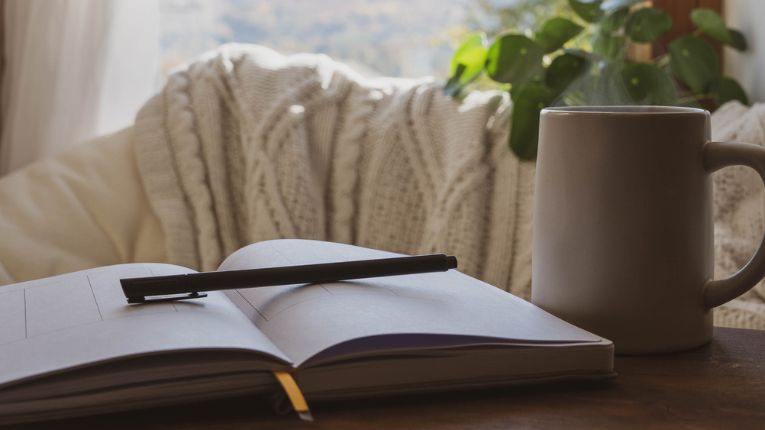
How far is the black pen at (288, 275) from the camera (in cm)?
46.9
